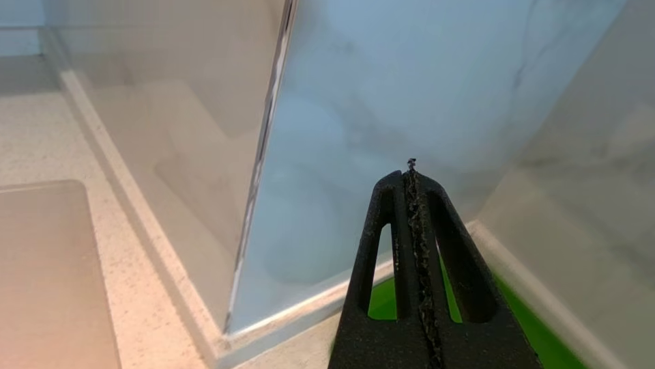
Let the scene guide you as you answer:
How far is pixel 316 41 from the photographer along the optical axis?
0.767ft

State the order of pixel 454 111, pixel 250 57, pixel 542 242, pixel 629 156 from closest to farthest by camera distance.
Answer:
1. pixel 250 57
2. pixel 454 111
3. pixel 629 156
4. pixel 542 242

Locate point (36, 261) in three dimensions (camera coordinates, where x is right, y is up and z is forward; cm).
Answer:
(-31.8, -8.5, 50.6)

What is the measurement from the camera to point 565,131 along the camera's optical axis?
1.640 ft

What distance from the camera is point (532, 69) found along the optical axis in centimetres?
39.8

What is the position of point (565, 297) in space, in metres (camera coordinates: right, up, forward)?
(0.313, -0.149, 0.548)

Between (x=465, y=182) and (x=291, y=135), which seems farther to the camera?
(x=465, y=182)

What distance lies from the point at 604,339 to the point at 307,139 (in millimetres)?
491

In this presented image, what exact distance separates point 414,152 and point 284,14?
198 mm

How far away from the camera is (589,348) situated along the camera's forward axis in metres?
0.514

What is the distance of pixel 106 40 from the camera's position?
1.611 ft

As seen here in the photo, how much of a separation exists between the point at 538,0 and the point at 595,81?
7.67 inches

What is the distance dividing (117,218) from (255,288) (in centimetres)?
26.6

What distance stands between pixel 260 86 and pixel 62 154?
19.18 inches

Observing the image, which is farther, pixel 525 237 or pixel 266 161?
pixel 525 237

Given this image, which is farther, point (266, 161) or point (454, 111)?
point (454, 111)

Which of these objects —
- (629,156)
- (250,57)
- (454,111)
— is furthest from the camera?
(629,156)

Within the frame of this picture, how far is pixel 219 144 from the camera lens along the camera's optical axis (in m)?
0.323

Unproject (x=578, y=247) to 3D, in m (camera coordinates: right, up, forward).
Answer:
(0.315, -0.078, 0.521)

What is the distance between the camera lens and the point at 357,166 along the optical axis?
34.7 centimetres

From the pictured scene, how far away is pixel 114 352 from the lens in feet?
1.476

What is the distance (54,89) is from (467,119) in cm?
63.1

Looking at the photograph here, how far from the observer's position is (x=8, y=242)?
515 millimetres
